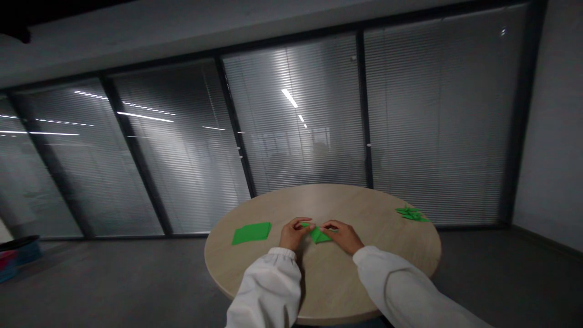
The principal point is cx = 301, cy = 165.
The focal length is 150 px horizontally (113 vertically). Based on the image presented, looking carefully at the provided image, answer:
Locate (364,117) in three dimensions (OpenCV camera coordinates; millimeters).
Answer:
(499, -499, 1151)

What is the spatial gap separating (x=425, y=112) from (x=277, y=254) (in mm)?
1531

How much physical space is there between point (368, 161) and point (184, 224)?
2512 millimetres

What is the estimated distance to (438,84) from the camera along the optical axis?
42.03 inches

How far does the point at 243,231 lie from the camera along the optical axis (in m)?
0.546

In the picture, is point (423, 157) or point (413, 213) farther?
point (423, 157)

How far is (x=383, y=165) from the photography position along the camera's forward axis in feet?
4.118

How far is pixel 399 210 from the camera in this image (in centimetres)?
58.8

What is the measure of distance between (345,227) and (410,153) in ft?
3.891

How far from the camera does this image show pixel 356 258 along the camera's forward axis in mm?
334

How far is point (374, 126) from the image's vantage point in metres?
1.204

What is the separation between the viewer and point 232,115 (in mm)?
1235

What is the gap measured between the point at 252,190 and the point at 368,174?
110.1 centimetres

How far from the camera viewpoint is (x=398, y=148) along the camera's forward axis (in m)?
1.212

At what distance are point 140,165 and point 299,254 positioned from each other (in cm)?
201.6

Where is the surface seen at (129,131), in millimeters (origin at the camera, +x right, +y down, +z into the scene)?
(-1642, -421, 1383)

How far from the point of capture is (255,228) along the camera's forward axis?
0.561 m

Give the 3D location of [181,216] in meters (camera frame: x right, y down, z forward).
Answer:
(-1.574, 0.894, 1.897)

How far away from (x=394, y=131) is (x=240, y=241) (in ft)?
4.525
